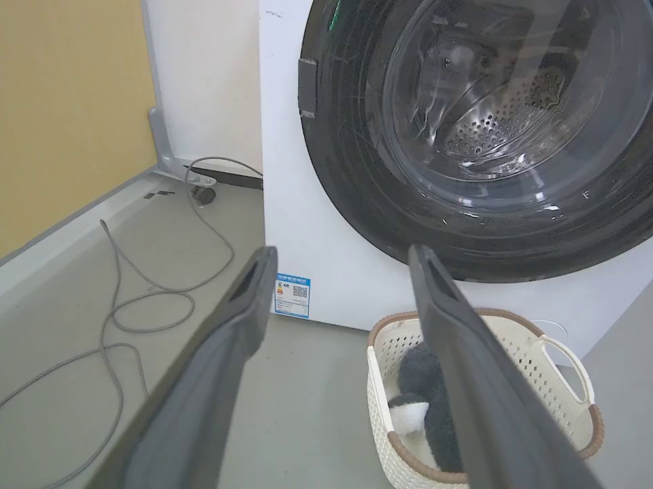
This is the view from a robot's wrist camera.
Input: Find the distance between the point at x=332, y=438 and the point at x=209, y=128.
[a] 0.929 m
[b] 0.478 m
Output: a
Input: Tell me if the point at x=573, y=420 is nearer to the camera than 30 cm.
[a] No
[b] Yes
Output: a
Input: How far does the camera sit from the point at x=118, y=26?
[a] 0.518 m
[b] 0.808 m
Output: b
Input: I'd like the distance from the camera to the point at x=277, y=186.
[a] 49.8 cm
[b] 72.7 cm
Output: a
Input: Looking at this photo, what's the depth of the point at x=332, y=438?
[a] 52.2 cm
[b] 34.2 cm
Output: a
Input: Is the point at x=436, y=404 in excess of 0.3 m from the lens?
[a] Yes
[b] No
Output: a
